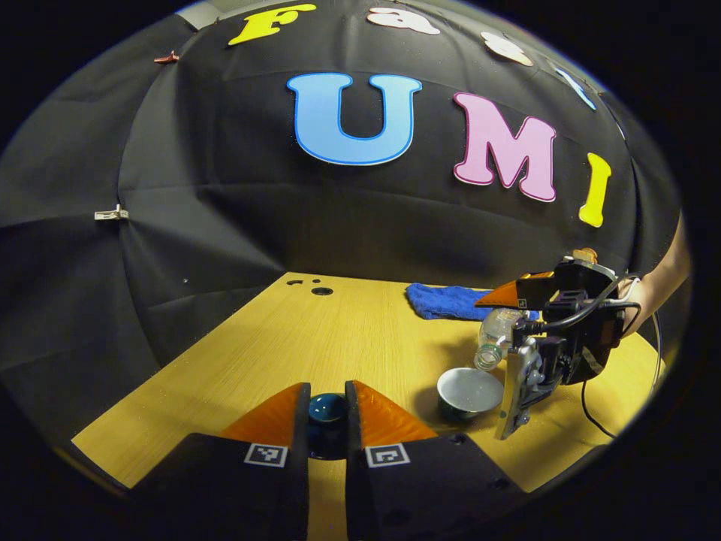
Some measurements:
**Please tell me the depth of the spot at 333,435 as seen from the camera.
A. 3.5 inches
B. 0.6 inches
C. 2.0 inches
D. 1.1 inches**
A

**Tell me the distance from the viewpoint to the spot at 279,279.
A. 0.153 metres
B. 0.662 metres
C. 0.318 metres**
B

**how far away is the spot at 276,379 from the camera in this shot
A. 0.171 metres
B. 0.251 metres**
B

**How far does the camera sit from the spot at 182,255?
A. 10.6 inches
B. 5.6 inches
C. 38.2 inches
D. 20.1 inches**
D

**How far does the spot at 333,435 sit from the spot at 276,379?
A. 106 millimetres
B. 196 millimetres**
B

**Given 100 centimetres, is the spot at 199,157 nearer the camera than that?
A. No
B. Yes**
B

